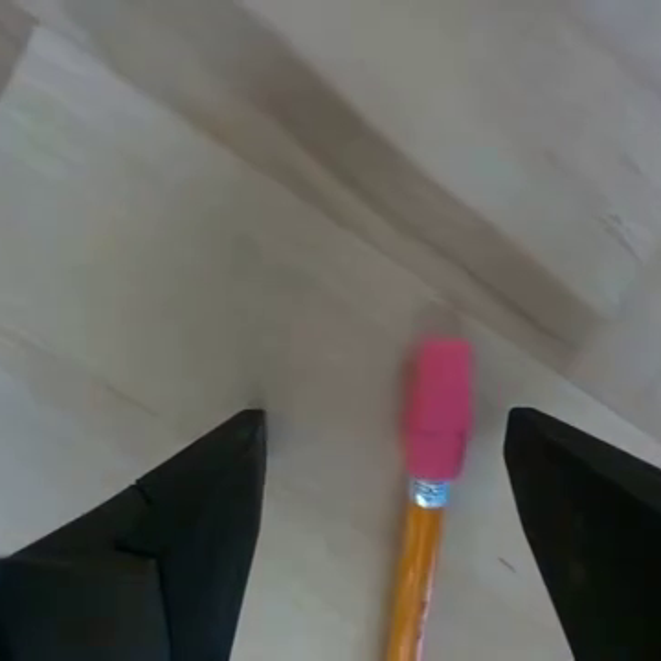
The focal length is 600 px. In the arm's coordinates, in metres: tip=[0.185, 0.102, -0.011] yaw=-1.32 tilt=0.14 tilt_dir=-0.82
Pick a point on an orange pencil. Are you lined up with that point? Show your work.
Orange pencil: at (437, 423)
Spot straight below the gripper: (377, 430)
Offset right in the image ≈ 0.010 m
Offset up in the image ≈ 0.003 m
Image right, in the arm's axes = (cos(yaw), sin(yaw)) = (cos(-1.32), sin(-1.32)) = (0.248, -0.969)
Image up, in the arm's axes = (-sin(yaw), cos(yaw)) = (0.969, 0.248)
Move = offset right × image right + offset up × image up = 0.010 × (0.248, -0.969) + 0.003 × (0.969, 0.248) = (0.005, -0.009) m
Target = tip + move = (0.185, 0.102) + (0.005, -0.009) = (0.190, 0.093) m
Length of the move = √(0.005² + (-0.009)²) = 0.010 m
Lined up (within 0.02 m)? 0.010 < 0.02, so yes
